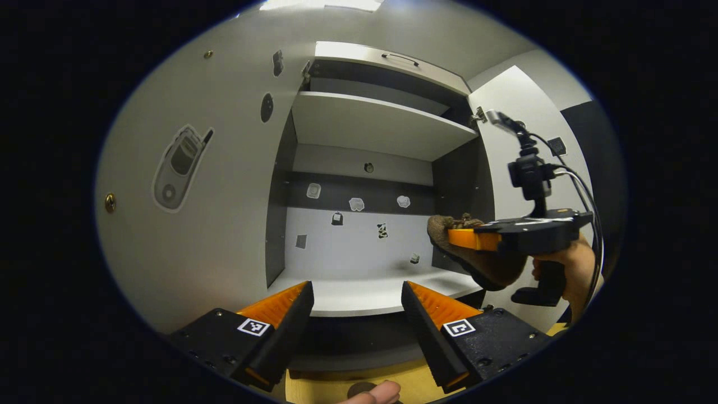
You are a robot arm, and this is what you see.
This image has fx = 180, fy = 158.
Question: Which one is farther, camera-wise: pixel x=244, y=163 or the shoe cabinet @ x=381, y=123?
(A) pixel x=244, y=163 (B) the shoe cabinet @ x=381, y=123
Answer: B

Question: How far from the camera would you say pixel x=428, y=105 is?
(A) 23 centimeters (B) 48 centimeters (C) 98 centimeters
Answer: B

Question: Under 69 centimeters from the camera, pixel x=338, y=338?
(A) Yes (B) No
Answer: A

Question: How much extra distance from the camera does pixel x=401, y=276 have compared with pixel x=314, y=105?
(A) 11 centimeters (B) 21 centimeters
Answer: A

